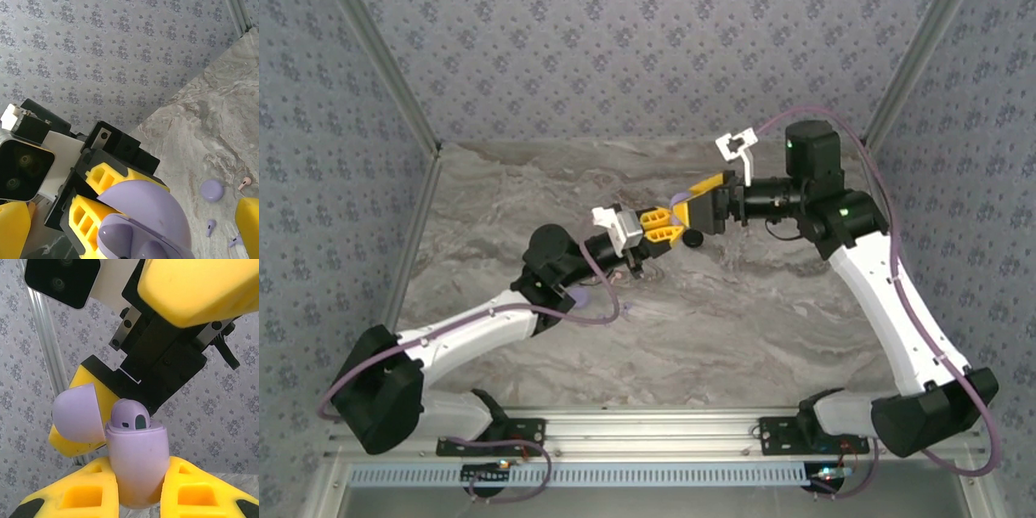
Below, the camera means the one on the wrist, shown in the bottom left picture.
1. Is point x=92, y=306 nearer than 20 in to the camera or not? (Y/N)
N
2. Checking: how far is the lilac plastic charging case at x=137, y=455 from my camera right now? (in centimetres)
The camera is 7.3 cm from the lilac plastic charging case at x=137, y=455.
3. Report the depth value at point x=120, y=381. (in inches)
The depth is 6.8 in.
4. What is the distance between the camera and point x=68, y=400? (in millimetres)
Roughly 79 mm.
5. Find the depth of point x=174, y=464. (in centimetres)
Depth: 8.1 cm.
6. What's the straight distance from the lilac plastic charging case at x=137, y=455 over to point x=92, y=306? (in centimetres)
Roughly 70.1 cm.
